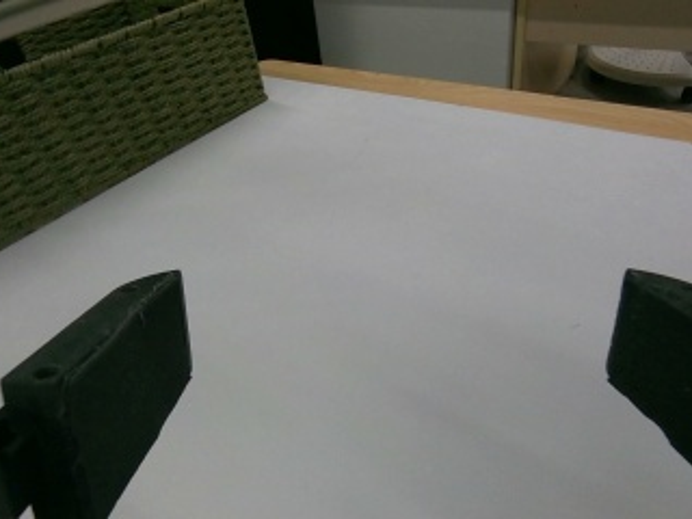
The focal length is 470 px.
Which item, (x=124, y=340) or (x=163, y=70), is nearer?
(x=124, y=340)

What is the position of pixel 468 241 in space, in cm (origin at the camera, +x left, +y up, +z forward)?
(-8.2, 1.2, 31.3)

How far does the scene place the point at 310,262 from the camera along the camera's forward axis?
1.052 feet

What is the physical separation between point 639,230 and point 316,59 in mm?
1396

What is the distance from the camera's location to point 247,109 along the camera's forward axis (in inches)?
21.10

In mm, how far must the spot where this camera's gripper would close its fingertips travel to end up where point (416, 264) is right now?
194

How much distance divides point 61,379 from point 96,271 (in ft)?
1.071

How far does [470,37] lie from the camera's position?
1.432 metres

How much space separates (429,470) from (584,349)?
0.102m

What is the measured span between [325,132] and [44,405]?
43.1 centimetres

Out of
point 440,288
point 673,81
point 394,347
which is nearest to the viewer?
point 394,347

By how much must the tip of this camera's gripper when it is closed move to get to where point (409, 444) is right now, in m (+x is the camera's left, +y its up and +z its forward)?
(-0.018, -0.076, 0.101)

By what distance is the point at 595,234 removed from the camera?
0.974ft

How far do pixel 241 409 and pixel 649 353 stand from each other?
0.200 metres

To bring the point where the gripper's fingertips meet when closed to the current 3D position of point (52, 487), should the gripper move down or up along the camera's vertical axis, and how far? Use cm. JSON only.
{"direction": "down", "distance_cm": 2.2}

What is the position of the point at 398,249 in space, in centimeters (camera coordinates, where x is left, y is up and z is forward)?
(-3.6, 0.7, 31.7)

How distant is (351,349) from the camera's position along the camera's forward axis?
26.0cm

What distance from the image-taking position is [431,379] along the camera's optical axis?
23.8 cm

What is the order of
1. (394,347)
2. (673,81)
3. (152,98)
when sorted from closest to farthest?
1. (394,347)
2. (152,98)
3. (673,81)

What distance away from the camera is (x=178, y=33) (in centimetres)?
45.1

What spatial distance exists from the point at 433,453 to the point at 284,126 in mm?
378

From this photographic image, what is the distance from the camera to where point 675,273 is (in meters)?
0.262

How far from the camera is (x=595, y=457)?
19.6 cm

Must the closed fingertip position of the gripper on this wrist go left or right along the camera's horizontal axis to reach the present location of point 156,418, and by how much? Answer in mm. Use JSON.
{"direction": "left", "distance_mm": 45}

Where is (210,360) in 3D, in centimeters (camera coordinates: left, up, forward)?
(7.7, -5.8, 27.0)

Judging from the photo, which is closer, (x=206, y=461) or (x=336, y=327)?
(x=206, y=461)

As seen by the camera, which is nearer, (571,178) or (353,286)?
(353,286)
